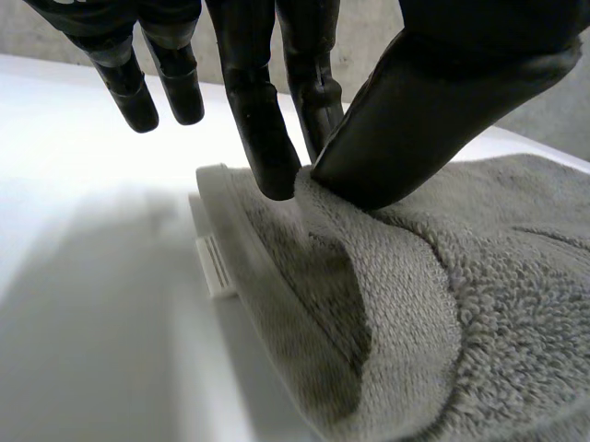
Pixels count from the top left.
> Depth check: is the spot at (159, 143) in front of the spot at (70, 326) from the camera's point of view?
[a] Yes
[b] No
b
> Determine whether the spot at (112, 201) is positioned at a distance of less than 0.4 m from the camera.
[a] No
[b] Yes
b
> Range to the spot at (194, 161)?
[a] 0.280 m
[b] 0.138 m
a
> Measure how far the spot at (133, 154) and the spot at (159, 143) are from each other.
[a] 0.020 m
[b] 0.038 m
b
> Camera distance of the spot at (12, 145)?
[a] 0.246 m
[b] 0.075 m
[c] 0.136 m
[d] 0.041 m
a
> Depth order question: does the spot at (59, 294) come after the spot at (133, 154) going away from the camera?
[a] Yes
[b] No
b
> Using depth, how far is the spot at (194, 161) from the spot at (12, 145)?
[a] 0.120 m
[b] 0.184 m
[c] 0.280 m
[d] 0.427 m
a
